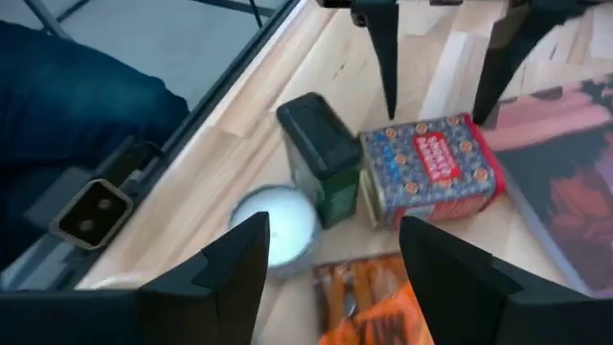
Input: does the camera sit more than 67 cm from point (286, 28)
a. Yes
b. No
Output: b. No
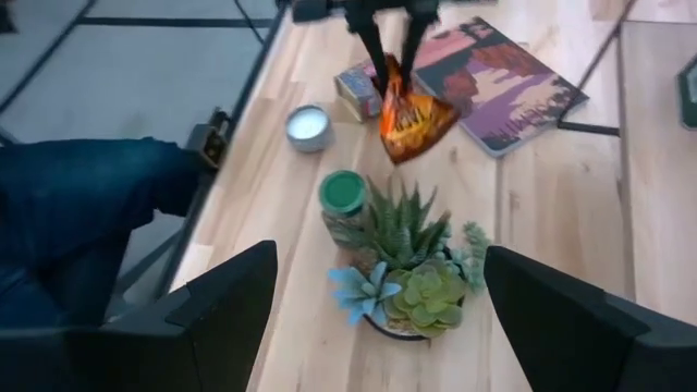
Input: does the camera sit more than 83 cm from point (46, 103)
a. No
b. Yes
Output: b. Yes
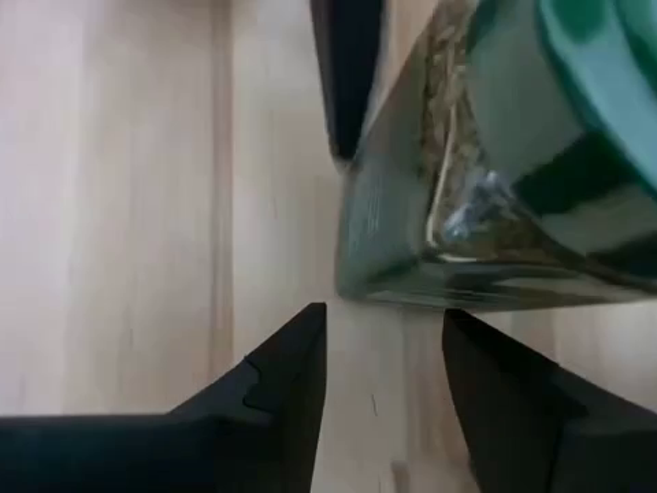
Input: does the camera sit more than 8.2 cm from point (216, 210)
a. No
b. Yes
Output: b. Yes
